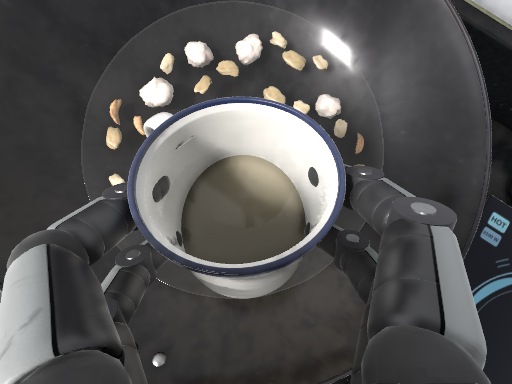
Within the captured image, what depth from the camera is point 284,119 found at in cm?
12.1

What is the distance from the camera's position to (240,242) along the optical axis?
0.495 ft

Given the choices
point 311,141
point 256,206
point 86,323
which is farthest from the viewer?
point 256,206

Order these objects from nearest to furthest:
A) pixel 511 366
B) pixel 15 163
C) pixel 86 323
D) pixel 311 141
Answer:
pixel 86 323
pixel 311 141
pixel 15 163
pixel 511 366

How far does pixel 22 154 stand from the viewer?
0.211 metres

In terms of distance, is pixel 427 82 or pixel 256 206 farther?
pixel 427 82

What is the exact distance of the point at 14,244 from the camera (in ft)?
0.623

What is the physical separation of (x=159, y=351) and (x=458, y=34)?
359mm

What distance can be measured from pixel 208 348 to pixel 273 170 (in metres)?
0.164

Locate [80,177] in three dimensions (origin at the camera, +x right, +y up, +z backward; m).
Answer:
(-0.176, 0.015, -0.240)

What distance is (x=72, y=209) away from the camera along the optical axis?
0.752 ft

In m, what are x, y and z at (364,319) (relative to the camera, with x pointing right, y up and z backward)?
(0.040, -0.047, -0.088)

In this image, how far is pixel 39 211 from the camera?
0.692 feet

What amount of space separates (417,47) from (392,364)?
277mm

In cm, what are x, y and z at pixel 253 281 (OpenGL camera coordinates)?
(-0.1, -3.8, -10.2)

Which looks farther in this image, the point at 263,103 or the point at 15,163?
the point at 15,163

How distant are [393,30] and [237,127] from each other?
20.9 cm

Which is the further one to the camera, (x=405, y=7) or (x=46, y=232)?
(x=405, y=7)

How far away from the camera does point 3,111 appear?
0.661ft

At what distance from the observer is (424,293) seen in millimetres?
47

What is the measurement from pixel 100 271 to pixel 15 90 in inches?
6.83

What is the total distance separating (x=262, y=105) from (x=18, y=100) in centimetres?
23.0

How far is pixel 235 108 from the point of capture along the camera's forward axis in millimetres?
123
